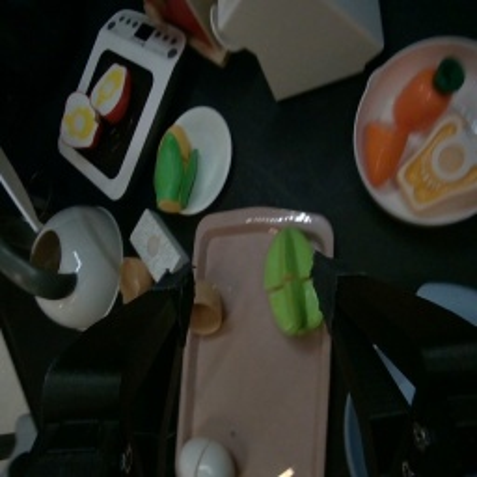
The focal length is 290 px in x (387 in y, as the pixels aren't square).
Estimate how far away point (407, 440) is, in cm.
7.8
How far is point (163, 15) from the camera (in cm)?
34.8
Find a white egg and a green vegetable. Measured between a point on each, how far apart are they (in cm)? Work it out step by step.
White egg: at (205, 457), depth ≈ 25.2 cm
Green vegetable: at (293, 282), depth ≈ 22.9 cm
Gap across the image ≈ 13.7 cm
Depth gap = 25.2 − 22.9 = 2.3 cm
Straight-line distance = √(gap across the image² + depth gap²) = √(13.7² + 2.3²) = 13.9 cm
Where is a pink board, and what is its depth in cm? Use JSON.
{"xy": [252, 354], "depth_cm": 27.4}
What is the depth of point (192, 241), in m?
0.32
